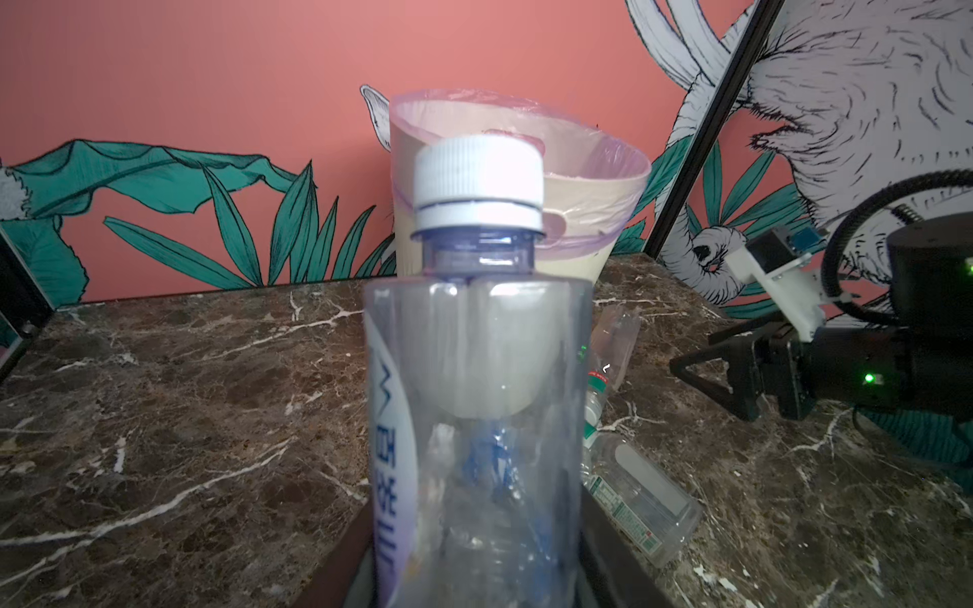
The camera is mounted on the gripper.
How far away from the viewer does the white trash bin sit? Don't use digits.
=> twenty-five centimetres
